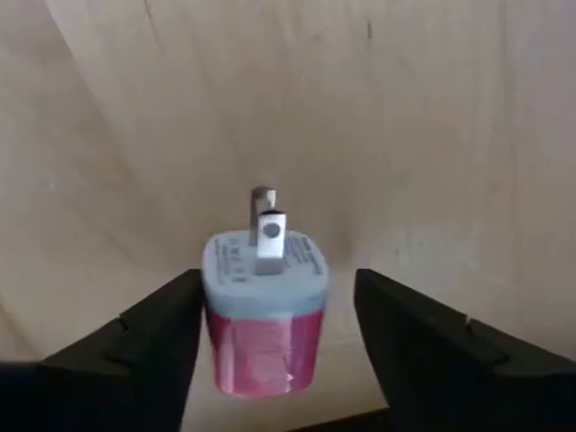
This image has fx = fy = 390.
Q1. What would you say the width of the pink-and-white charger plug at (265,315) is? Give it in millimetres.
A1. 30

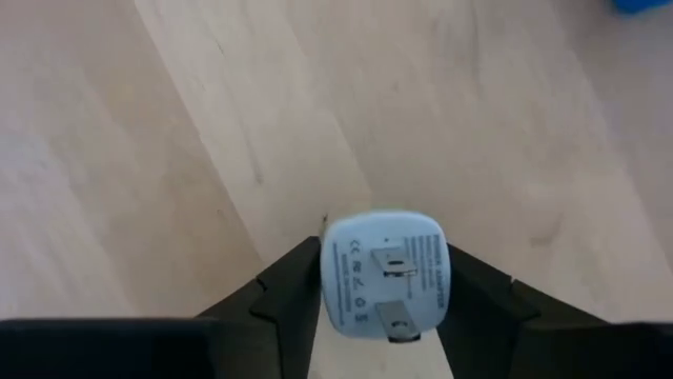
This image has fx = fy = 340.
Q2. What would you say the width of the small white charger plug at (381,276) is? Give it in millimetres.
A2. 30

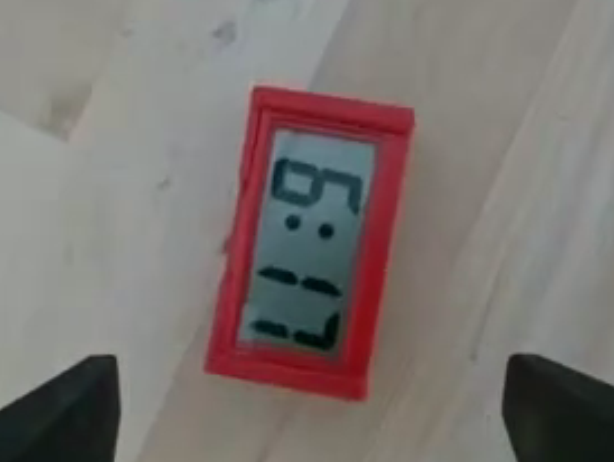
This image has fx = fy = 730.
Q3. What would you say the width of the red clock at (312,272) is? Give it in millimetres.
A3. 31

